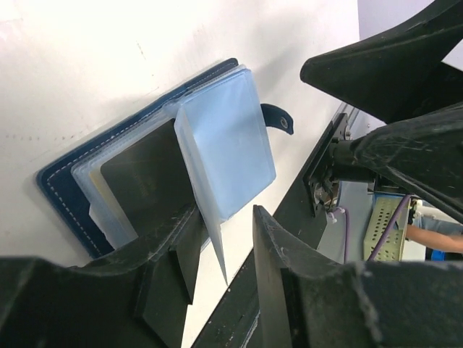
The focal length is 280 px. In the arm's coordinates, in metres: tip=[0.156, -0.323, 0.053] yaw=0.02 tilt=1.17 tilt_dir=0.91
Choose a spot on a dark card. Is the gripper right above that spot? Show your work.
Dark card: at (147, 177)
Where the gripper would land: (175, 200)
Offset right in the picture ~ -0.020 m
Offset up in the picture ~ 0.014 m
Picture right, in the arm's axes = (cos(yaw), sin(yaw)) = (cos(0.02), sin(0.02)) = (1.000, 0.020)
Picture up, in the arm's axes = (-sin(yaw), cos(yaw)) = (-0.020, 1.000)
Move = offset right * picture right + offset up * picture up = -0.020 * (1.000, 0.020) + 0.014 * (-0.020, 1.000) = (-0.020, 0.014) m
Goal = tip + move = (0.156, -0.323) + (-0.020, 0.014) = (0.136, -0.309) m
Length of the move = sqrt((-0.020)**2 + 0.014**2) = 0.024 m
Lined up (within 0.02 m)? 0.024 >= 0.02, so no
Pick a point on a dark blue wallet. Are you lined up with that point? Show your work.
Dark blue wallet: at (56, 183)
Where the gripper would land: (175, 200)
Offset right in the picture ~ -0.063 m
Offset up in the picture ~ 0.015 m
Picture right, in the arm's axes = (cos(yaw), sin(yaw)) = (cos(0.02), sin(0.02)) = (1.000, 0.020)
Picture up, in the arm's axes = (-sin(yaw), cos(yaw)) = (-0.020, 1.000)
Move = offset right * picture right + offset up * picture up = -0.063 * (1.000, 0.020) + 0.015 * (-0.020, 1.000) = (-0.063, 0.014) m
Goal = tip + move = (0.156, -0.323) + (-0.063, 0.014) = (0.093, -0.309) m
Length of the move = sqrt((-0.063)**2 + 0.014**2) = 0.065 m
Lined up (within 0.02 m)? 0.065 >= 0.02, so no
